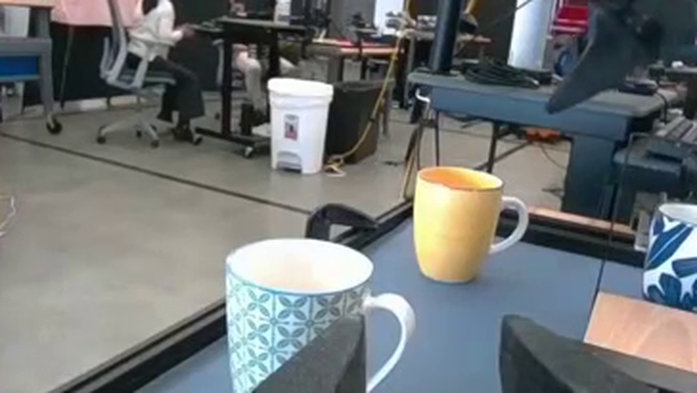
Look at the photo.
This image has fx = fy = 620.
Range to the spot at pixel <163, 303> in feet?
7.0 feet.
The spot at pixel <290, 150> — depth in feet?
12.0 feet.
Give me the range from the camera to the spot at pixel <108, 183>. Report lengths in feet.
11.1 feet.
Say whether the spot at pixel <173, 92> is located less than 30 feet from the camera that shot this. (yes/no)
Yes.
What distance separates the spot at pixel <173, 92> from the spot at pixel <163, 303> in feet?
7.2 feet.
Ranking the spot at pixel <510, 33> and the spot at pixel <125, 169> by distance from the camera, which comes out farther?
The spot at pixel <125, 169>.
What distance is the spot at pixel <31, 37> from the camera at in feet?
12.8 feet.
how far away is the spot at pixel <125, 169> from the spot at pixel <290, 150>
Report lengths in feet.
3.1 feet.
